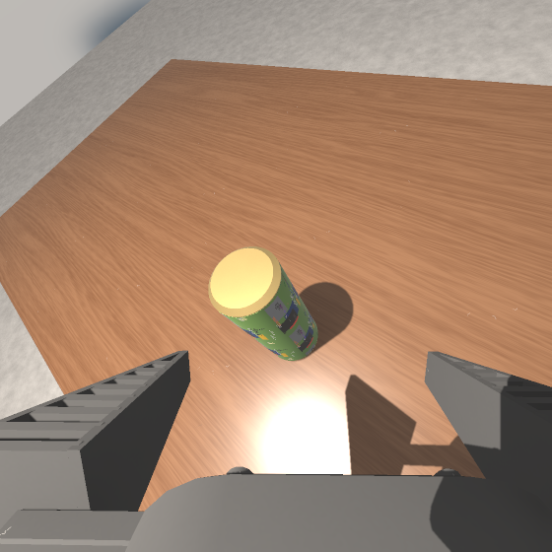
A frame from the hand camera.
I'd like the distance from the camera to the can seen at (263, 303). Answer in centimeters.
17.9

Guess how far pixel (372, 256) is from the lens. Answer in centimeters.
31.6

Which is further off, pixel (325, 164) or pixel (326, 66)?
pixel (326, 66)

Are the camera and pixel (125, 318) separated by more than 69 centimeters? (Y/N)
N

Which is closer to the camera if you compare pixel (261, 32) and pixel (328, 268)?
pixel (328, 268)

Please give distance of the can seen at (263, 303) from pixel (328, 268). Answer in centimeters.
16.4

How far back from the lens is pixel (51, 362)? Answer in centimeters.
39.2

